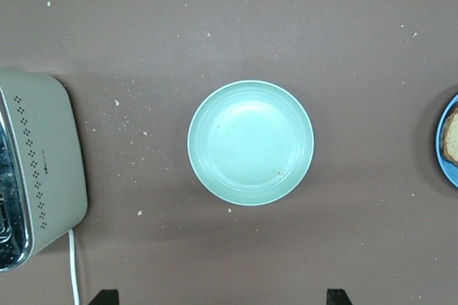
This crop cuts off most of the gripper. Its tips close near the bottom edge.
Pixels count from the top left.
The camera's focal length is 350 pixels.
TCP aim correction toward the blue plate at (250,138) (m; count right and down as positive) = (0.015, -0.069)
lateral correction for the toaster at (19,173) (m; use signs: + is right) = -0.252
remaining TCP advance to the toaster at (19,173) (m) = 0.240
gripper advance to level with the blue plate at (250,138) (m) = 0.410
